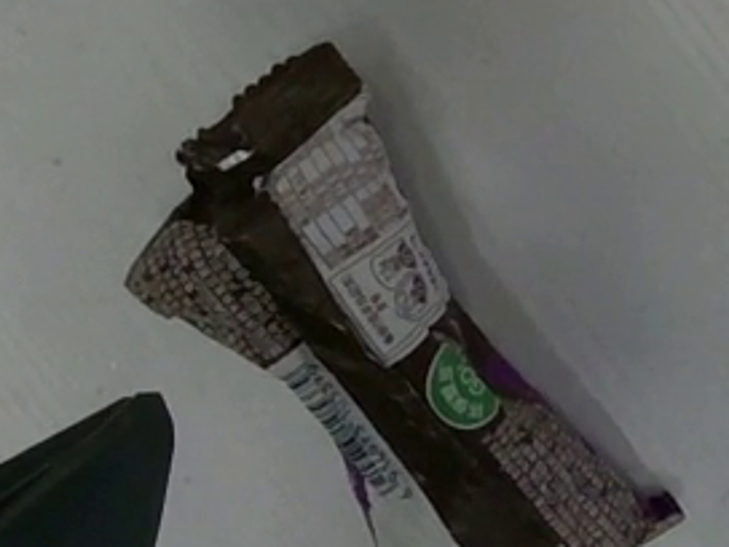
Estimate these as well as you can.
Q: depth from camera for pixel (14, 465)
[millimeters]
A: I'd estimate 117 millimetres.
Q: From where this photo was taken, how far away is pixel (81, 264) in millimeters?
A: It's roughly 221 millimetres from the lens.
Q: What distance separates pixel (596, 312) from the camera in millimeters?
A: That's 204 millimetres.
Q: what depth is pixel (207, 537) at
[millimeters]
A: Maybe 234 millimetres.
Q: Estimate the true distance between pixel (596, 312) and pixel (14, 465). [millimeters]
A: That's roughly 121 millimetres.
